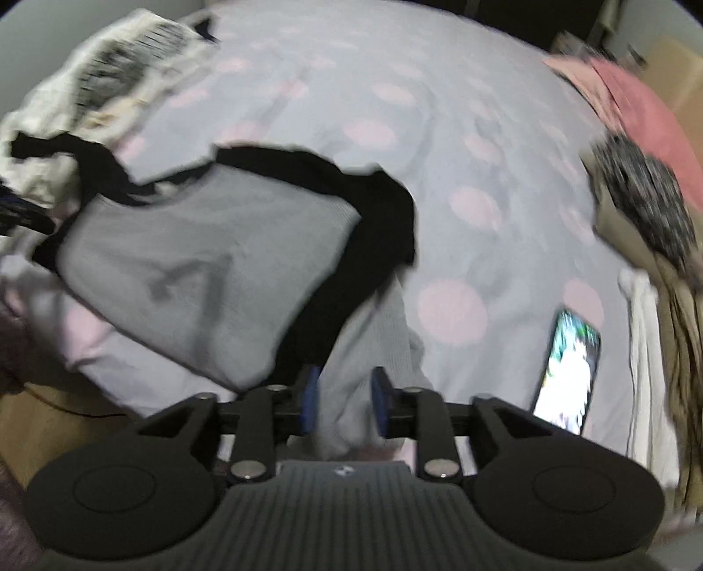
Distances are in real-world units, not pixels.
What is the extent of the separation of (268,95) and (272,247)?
0.325 m

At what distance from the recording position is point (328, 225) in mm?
320

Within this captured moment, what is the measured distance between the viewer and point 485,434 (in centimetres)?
7.2

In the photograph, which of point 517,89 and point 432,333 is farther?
point 517,89

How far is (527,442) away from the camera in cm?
6.1

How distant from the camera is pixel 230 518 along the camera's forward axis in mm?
42

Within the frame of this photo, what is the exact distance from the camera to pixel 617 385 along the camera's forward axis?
27.5cm

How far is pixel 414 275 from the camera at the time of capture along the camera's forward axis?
0.313 meters

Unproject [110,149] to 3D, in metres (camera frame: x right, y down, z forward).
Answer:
(-0.327, -0.208, 0.346)

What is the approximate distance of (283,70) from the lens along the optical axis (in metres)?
0.514

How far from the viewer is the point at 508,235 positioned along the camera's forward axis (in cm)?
35.7

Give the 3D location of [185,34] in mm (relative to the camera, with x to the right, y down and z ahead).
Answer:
(-335, -553, 473)

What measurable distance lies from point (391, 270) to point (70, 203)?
424mm

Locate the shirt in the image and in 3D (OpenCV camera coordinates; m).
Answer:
(197, 254), at (-0.135, -0.039, 0.284)

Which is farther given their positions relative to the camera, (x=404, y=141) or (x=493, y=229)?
(x=404, y=141)

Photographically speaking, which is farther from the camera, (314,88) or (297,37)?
(297,37)

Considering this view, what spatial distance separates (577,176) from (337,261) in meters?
0.498

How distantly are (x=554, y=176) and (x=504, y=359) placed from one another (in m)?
0.365
